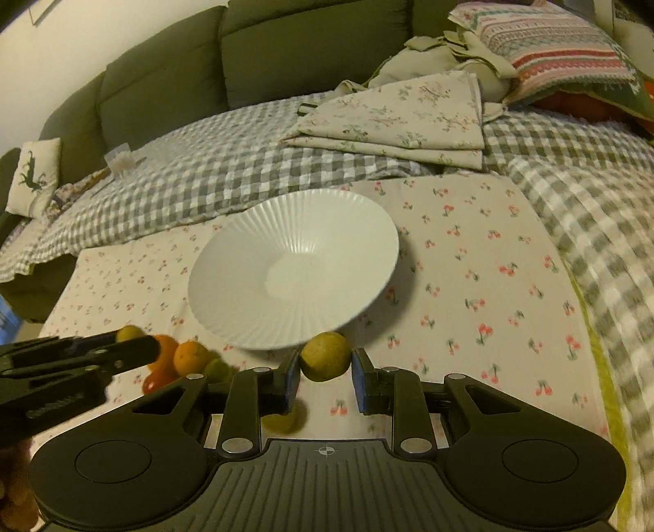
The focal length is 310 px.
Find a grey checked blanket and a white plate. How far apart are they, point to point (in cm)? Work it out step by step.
Grey checked blanket: pixel (584, 198), depth ≈ 21.9 cm
White plate: pixel (294, 267), depth ≈ 32.8 cm
Offset across the image ≈ 30.5 cm
Depth offset = 32.8 − 21.9 = 10.9 cm
Distance = √(offset across the image² + depth offset²) = √(30.5² + 10.9²) = 32.4 cm
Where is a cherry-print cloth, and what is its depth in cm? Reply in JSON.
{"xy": [480, 300], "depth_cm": 23.9}
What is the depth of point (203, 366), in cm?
24.9
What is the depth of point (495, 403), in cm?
7.1
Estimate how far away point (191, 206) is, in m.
0.442
